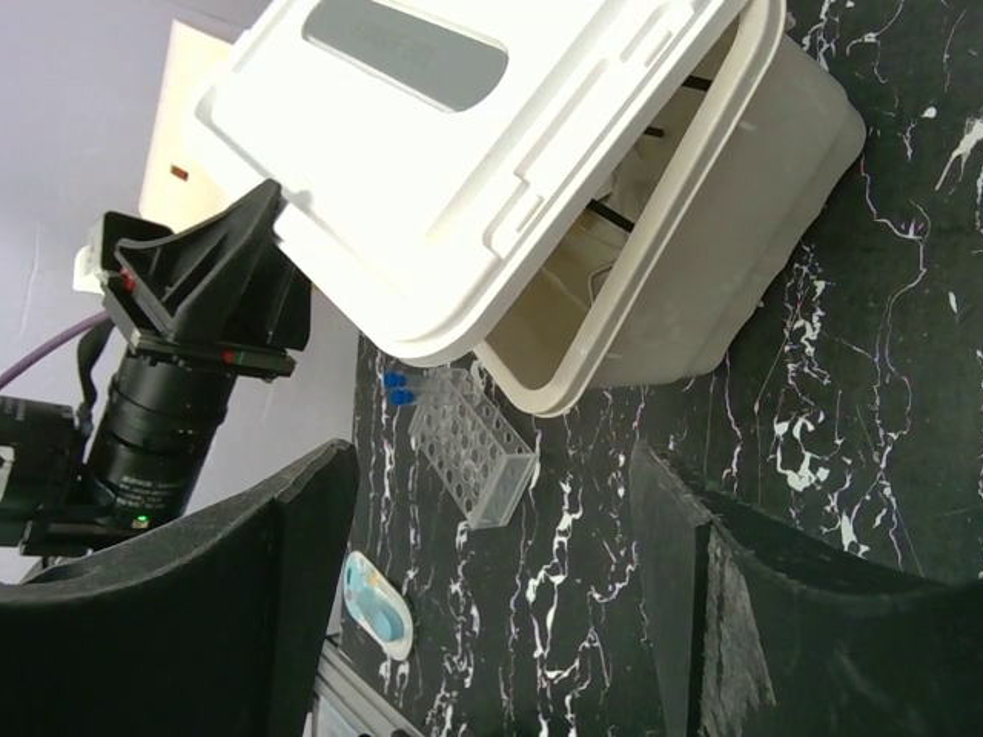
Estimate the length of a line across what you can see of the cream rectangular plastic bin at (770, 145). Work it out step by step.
True size ~ 19.3 cm
Opposite edges: (551, 415), (822, 69)
Apparent size = sqrt((822 - 551)**2 + (415 - 69)**2) = 439 px
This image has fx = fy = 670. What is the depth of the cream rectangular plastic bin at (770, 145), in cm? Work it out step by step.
Distance from the camera = focal length * true size / apparent size = 670 * 19.3 / 439 = 29.5 cm
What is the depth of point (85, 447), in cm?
34.7
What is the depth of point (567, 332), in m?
0.41
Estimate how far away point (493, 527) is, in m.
0.56
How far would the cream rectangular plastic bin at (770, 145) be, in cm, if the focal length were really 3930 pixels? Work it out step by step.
Distance from the camera = focal length * true size / apparent size = 3930 * 19.3 / 439 = 172.8 cm
